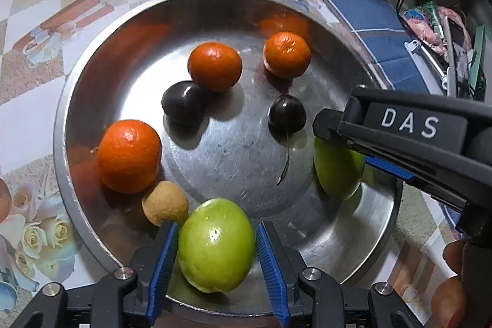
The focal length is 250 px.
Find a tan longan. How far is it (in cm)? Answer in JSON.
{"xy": [165, 203], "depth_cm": 12.7}
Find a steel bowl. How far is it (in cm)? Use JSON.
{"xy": [364, 240], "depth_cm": 13.6}
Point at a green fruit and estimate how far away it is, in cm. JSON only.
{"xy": [217, 244], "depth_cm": 10.7}
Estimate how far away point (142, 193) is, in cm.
14.0
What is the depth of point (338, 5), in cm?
24.5
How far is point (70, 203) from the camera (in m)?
0.11
